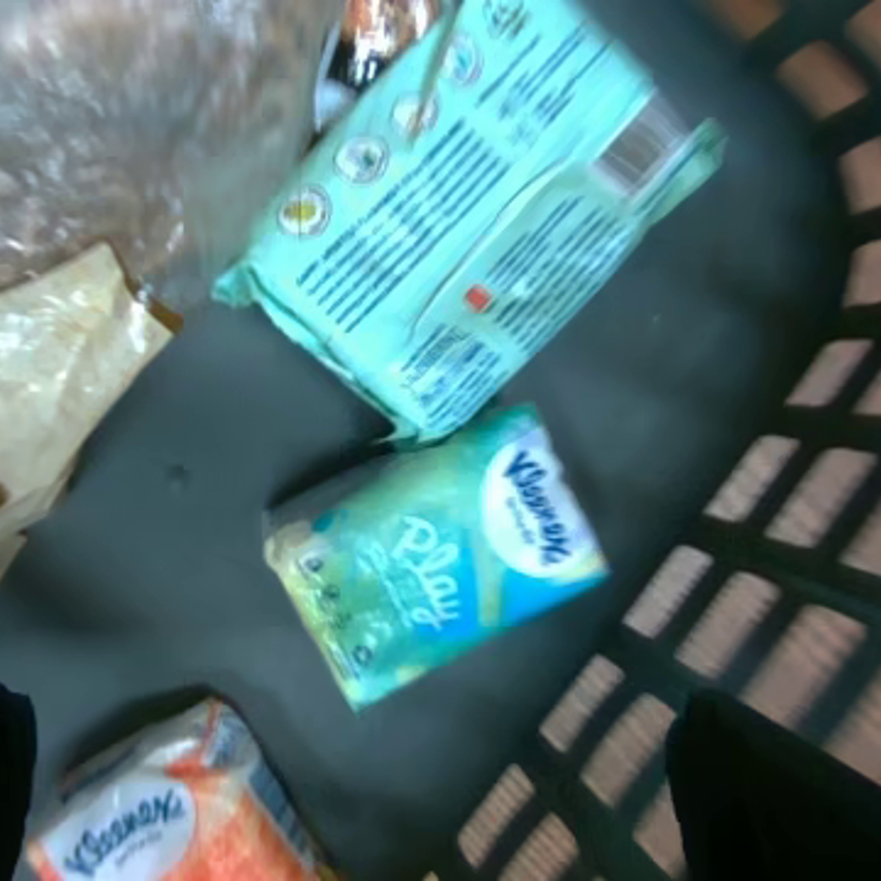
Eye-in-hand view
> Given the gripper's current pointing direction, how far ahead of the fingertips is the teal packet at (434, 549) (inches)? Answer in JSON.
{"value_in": 3.4}
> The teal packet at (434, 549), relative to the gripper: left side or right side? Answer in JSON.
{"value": "right"}
